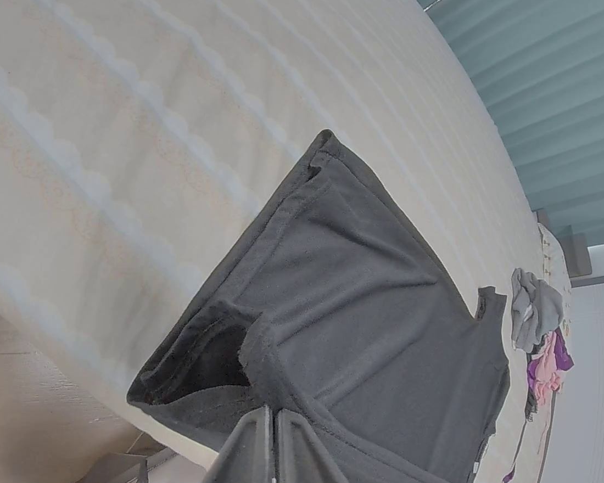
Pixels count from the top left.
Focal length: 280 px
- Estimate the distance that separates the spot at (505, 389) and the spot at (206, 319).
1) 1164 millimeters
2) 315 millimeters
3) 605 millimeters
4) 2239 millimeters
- 3)
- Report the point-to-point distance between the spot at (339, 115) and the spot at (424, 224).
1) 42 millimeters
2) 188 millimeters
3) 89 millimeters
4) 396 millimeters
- 2)
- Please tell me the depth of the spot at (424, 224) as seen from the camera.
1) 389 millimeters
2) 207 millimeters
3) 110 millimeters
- 1)
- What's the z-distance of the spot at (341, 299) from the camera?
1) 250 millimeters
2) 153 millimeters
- 1)
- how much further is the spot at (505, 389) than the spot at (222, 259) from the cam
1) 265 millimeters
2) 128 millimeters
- 1)
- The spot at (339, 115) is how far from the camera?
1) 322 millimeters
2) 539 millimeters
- 1)
